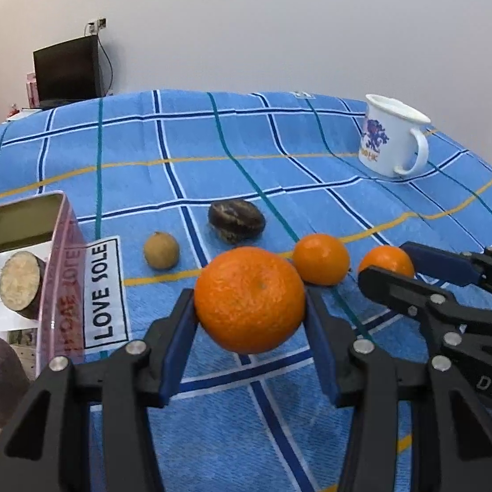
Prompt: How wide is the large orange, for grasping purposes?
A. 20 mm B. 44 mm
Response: B. 44 mm

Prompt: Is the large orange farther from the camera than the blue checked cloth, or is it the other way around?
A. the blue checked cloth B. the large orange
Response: A. the blue checked cloth

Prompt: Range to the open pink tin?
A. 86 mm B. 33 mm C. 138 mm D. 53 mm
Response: C. 138 mm

